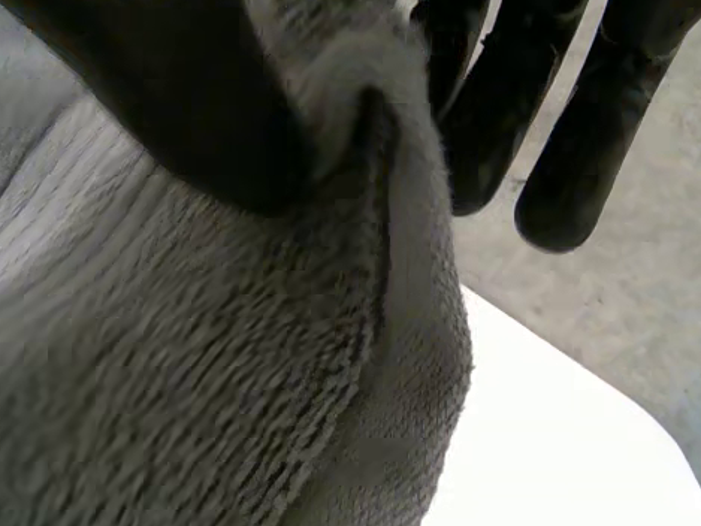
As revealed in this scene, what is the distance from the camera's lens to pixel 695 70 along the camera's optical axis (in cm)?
45.8

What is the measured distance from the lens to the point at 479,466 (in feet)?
0.963

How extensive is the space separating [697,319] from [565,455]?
0.775 ft

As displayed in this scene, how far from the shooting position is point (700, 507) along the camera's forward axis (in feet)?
1.333

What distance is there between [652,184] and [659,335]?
0.448ft

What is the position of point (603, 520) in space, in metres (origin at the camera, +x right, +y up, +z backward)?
(0.136, -0.139, -0.313)

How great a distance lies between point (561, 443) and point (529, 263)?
0.653ft

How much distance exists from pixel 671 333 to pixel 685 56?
239mm

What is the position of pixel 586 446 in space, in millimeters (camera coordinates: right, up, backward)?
(158, -122, -390)

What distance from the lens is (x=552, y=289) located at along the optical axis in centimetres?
53.1

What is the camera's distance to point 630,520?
332 millimetres

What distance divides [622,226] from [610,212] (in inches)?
0.62

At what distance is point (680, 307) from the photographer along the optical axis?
1.656ft

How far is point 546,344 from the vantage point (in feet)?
1.744

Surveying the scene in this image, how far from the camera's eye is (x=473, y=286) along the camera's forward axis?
54.7 cm

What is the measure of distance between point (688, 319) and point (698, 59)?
22.1 cm

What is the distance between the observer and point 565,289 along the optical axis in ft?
1.731

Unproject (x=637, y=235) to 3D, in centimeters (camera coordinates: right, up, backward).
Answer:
(25.0, 2.4, -50.0)
